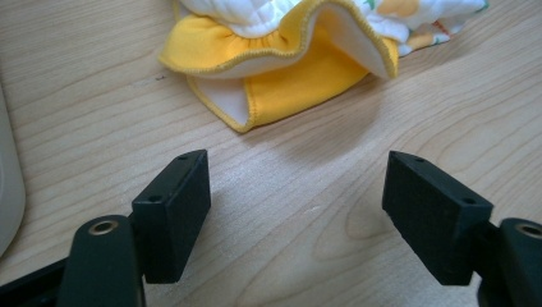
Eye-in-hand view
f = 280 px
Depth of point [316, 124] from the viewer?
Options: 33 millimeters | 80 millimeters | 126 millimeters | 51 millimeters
126 millimeters
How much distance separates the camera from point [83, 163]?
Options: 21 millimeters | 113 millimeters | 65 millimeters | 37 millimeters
113 millimeters
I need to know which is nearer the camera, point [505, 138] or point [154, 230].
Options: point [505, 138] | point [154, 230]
point [154, 230]
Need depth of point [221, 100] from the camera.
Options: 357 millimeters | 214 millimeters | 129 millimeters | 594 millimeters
129 millimeters
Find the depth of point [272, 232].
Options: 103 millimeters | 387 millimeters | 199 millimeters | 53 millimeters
103 millimeters
